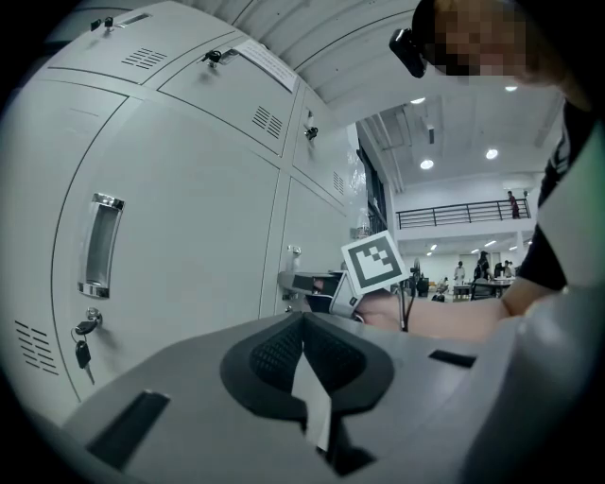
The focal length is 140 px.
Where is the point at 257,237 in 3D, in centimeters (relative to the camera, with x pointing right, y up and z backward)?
(-7.0, 0.6, -22.5)

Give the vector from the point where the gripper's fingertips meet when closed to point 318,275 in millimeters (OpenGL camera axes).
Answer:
(18, 4, -95)

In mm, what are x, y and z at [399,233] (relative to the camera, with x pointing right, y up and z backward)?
(4092, 323, -5239)

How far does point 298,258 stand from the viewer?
291 mm

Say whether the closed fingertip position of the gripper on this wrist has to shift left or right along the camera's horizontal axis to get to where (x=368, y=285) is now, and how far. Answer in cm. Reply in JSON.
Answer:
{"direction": "right", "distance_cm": 7.0}

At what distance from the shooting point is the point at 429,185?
4512 millimetres

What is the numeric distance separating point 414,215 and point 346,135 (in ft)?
20.480

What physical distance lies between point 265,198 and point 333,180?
0.922ft

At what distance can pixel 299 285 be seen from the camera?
0.219m

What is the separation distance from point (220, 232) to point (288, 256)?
133mm

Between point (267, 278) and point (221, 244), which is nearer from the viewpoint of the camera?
point (221, 244)

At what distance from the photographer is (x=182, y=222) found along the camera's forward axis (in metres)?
0.146

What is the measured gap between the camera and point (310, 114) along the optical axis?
37.1cm

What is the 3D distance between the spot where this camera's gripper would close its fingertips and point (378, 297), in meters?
0.116

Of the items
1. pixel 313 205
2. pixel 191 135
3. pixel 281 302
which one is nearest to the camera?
pixel 191 135

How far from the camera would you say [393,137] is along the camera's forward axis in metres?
3.402

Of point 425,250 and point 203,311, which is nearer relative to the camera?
point 203,311

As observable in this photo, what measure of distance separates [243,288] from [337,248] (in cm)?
29.3

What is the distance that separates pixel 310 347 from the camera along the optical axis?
9.2cm

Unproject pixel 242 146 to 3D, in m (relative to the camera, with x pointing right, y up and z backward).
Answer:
(-0.100, 0.164, -0.208)

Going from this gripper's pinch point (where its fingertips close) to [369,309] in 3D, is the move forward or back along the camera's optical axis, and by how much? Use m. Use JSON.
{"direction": "forward", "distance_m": 0.061}

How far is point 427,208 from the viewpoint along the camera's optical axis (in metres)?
4.559

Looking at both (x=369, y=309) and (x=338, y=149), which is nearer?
(x=369, y=309)

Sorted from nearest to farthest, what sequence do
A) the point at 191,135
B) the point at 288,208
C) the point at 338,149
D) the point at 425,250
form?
1. the point at 191,135
2. the point at 288,208
3. the point at 338,149
4. the point at 425,250

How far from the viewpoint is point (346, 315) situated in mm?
162

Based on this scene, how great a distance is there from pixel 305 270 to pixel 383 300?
17.2 cm

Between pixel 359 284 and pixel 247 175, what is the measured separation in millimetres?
231
